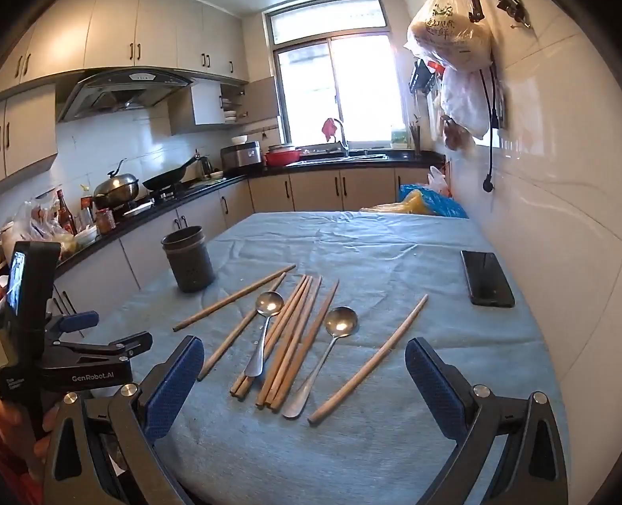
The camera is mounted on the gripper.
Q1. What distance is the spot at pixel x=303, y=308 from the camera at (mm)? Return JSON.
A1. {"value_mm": 331}

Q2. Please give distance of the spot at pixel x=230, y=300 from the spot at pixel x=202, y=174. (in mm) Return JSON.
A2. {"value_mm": 1891}

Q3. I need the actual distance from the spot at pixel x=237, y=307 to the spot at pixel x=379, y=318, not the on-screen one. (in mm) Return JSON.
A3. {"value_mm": 208}

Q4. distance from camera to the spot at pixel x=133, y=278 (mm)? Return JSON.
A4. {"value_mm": 932}

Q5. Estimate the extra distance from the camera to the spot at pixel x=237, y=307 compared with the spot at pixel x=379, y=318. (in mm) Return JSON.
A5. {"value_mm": 54}

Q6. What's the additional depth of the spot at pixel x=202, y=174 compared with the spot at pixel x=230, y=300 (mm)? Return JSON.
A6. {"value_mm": 1530}

